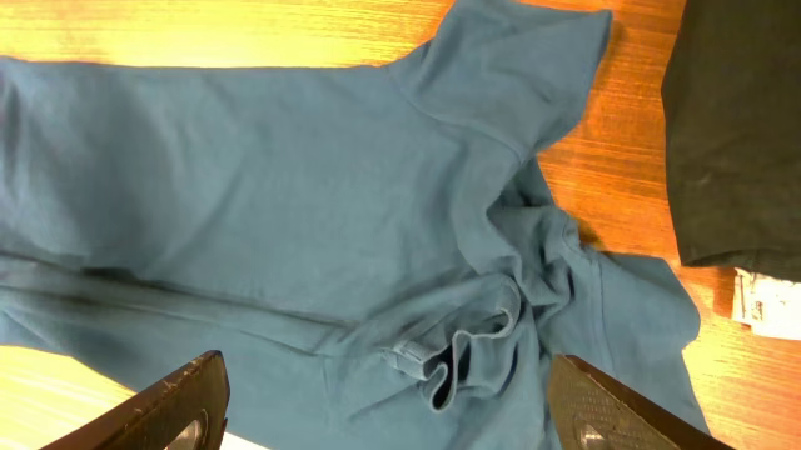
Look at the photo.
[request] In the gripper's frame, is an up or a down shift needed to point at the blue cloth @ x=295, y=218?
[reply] In the end effector's frame, pointing straight at the blue cloth @ x=295, y=218 requires the gripper to move down.
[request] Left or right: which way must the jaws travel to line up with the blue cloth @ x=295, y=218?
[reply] In the photo, the blue cloth @ x=295, y=218 is found to the left of the gripper.
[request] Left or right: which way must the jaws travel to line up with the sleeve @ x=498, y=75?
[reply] In the photo, the sleeve @ x=498, y=75 is found to the right of the gripper.
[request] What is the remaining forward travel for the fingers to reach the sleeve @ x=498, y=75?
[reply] To be level with the sleeve @ x=498, y=75, the gripper must still advance 30.8 centimeters.
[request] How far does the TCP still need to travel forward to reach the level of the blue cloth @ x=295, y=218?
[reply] The gripper's remaining advance to be level with the blue cloth @ x=295, y=218 is 27.7 centimeters.
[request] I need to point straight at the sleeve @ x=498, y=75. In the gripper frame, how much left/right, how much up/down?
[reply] The sideways and vertical offset from the gripper's axis to the sleeve @ x=498, y=75 is 8.8 centimeters to the right and 4.2 centimeters up.
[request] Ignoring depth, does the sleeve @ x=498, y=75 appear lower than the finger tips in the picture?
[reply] No.
